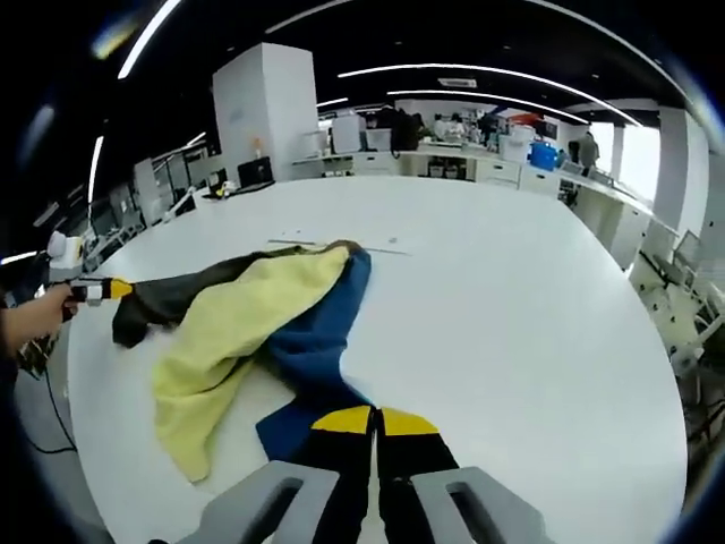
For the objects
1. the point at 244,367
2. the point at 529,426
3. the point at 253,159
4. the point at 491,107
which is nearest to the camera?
the point at 529,426

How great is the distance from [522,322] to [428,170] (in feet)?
15.958

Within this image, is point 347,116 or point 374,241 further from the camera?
point 347,116

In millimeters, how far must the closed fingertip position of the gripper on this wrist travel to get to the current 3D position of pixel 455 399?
74

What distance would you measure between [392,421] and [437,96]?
6.411 metres

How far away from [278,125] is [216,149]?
3.983ft

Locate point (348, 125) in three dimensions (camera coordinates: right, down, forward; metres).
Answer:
(-0.215, -1.664, 1.932)

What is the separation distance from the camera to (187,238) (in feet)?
1.974

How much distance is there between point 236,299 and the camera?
0.211 metres

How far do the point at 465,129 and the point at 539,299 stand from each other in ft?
19.243

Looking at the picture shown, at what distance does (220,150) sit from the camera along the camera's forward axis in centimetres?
249.8

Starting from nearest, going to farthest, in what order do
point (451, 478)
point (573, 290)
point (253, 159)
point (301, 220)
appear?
1. point (451, 478)
2. point (573, 290)
3. point (301, 220)
4. point (253, 159)

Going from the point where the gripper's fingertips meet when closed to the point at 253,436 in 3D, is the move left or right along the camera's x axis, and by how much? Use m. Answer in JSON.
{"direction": "left", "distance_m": 0.102}

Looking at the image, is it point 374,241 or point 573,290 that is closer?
point 573,290

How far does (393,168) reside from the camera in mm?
2019

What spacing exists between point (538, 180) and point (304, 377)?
7.439 ft

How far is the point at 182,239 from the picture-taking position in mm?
602

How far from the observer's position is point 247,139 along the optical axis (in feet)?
7.451

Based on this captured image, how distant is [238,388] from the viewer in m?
0.183

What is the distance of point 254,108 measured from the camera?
1972mm

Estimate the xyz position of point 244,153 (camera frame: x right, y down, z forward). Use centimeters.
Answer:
(-163.1, -182.3, 240.5)

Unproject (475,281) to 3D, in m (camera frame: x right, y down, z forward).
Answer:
(0.134, -0.016, 0.285)

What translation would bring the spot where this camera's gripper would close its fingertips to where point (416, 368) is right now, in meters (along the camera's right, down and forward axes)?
(0.028, 0.009, 0.070)

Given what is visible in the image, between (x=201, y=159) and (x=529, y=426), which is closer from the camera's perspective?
(x=529, y=426)

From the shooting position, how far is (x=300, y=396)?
169 millimetres

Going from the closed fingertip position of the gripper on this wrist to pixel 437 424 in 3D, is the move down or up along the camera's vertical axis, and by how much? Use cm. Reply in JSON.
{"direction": "down", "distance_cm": 4.0}

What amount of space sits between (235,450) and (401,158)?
8.104 feet
